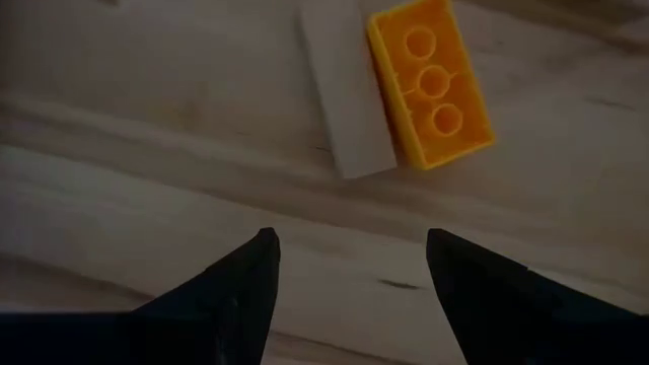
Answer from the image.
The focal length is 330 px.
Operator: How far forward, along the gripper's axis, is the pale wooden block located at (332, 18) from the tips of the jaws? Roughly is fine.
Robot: About 3 in.
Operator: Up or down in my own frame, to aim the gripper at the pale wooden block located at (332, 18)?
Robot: Up.
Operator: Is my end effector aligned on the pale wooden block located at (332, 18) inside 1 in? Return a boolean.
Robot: False
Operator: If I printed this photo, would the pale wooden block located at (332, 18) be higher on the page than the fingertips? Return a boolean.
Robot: True.
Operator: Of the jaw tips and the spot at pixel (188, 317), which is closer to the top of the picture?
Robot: The jaw tips.
